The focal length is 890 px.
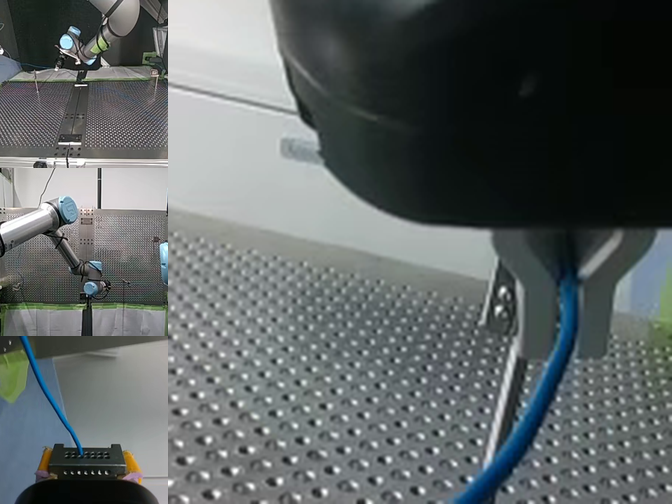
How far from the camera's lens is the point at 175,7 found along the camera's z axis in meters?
1.43

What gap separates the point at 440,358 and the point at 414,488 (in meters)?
0.16

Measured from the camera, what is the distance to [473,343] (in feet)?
1.95

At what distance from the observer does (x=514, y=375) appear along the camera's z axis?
32.3 centimetres

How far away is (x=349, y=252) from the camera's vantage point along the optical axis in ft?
2.42

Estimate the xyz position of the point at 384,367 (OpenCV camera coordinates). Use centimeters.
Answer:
(-2.1, 6.8, 52.7)

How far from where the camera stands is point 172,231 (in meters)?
0.70

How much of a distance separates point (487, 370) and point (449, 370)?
27 millimetres

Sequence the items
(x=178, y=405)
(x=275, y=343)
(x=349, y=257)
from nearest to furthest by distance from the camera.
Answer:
(x=178, y=405), (x=275, y=343), (x=349, y=257)

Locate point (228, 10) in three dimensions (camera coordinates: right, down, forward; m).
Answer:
(-0.288, -0.364, 1.416)

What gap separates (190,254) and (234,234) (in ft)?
0.23

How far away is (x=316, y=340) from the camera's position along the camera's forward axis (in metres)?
0.55

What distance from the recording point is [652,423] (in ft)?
1.72

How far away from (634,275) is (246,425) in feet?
2.11

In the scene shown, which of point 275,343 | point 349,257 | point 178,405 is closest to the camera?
point 178,405

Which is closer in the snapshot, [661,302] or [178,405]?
[178,405]

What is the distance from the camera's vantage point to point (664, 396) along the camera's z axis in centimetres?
56.2

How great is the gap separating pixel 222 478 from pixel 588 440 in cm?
20.1

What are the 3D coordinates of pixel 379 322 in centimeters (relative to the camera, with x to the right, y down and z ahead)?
(-2.7, 4.7, 59.8)

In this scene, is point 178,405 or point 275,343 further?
point 275,343

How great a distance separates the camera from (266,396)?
46.6cm

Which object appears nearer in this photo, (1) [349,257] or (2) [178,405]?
(2) [178,405]

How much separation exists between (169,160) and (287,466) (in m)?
0.91
